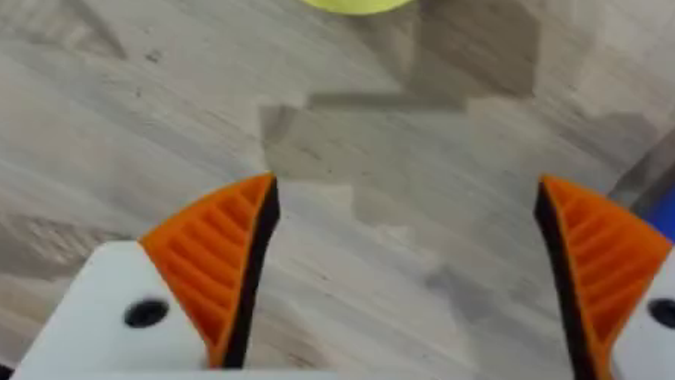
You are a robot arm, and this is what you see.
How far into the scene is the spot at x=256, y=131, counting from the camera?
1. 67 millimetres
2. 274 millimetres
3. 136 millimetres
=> 2
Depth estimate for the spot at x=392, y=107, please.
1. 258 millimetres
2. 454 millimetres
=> 1
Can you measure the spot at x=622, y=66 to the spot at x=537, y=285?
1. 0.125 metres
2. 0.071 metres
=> 1
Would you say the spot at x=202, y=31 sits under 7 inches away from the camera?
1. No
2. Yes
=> 1
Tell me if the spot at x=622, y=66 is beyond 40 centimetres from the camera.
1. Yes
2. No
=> 2
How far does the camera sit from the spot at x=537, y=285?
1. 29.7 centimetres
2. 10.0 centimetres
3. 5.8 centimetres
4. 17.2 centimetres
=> 1
